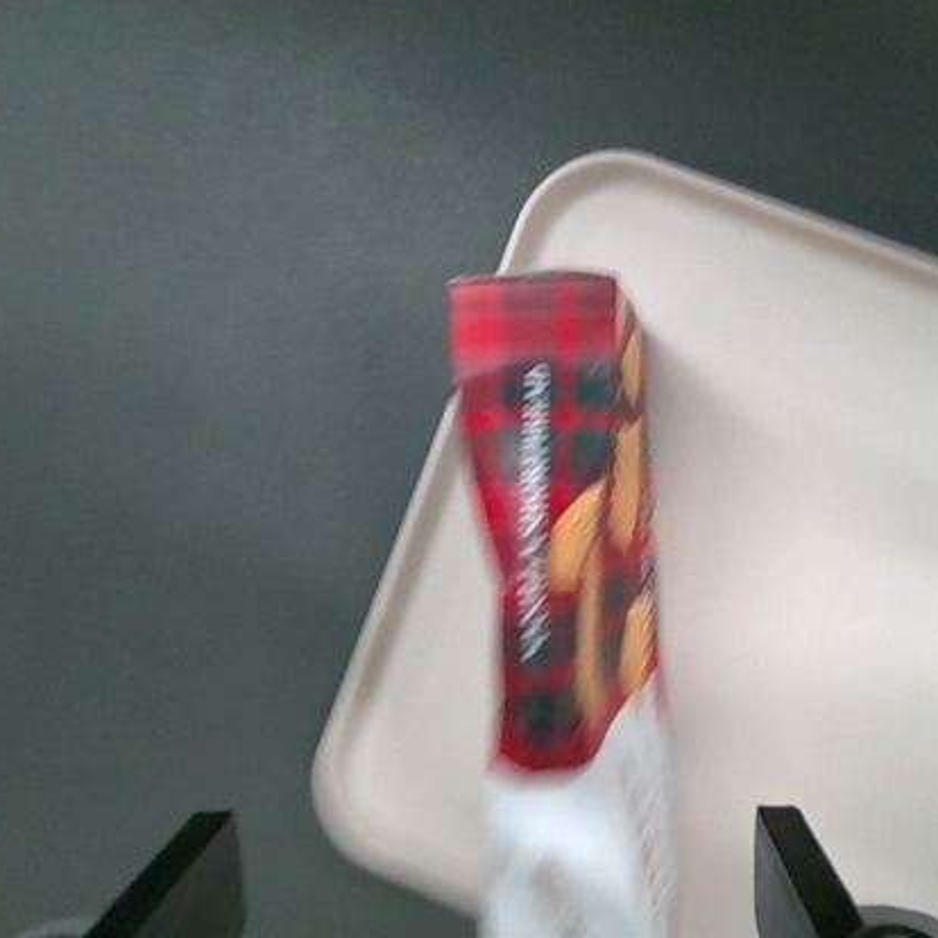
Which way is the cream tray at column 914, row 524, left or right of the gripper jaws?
right

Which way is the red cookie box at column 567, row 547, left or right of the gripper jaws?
right

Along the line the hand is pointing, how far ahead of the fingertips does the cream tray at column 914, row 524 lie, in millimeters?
143 millimeters

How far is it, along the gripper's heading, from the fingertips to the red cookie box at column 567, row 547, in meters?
0.047 meters

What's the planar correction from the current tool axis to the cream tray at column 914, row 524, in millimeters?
right by 135 millimeters / up by 32 millimeters

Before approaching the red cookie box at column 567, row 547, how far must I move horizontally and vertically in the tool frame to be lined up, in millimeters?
right by 15 millimeters / up by 42 millimeters

